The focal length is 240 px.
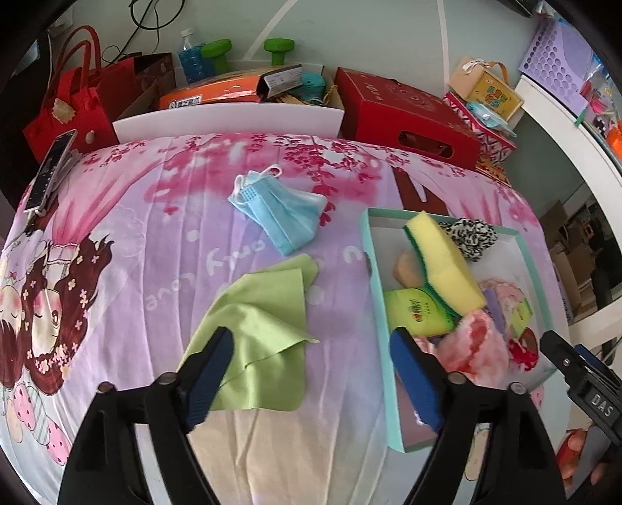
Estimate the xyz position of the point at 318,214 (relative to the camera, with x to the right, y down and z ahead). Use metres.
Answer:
(0.009, -0.053, 0.235)

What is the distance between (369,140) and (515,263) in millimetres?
338

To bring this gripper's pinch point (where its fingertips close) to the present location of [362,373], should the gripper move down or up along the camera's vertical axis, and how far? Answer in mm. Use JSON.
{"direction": "down", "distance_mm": 54}

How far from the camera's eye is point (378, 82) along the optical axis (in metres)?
0.425

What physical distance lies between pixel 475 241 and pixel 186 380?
27.8 cm

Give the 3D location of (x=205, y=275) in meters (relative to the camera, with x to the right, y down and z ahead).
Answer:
(-0.094, 0.007, 0.202)

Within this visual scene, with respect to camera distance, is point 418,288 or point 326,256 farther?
point 326,256

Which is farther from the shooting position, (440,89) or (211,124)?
(440,89)

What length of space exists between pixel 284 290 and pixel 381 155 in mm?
263

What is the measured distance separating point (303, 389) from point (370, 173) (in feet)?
0.894

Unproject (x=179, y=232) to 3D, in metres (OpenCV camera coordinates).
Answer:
(-0.132, -0.035, 0.216)

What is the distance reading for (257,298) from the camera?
7.61 inches

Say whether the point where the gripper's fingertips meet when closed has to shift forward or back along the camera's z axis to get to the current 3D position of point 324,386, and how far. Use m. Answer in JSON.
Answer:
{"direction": "forward", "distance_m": 0.044}

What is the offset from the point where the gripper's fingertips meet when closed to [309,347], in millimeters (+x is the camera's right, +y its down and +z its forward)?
(0, 30, 57)

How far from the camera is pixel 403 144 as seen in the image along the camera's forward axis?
1.335 ft

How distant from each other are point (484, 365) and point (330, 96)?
1.623 ft

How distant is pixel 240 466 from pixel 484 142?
2.570ft

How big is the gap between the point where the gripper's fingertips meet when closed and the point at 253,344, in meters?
0.068

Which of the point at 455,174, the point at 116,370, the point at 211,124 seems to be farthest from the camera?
the point at 455,174

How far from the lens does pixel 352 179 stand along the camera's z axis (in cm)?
28.8

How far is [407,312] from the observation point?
0.186 m

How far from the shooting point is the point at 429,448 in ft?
0.507

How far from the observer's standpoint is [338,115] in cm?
31.9

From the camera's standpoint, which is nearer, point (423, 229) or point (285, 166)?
point (423, 229)

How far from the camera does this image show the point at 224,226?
22.9 centimetres

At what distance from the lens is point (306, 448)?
148 millimetres

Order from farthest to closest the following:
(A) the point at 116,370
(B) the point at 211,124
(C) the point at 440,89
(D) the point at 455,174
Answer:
(C) the point at 440,89, (D) the point at 455,174, (B) the point at 211,124, (A) the point at 116,370
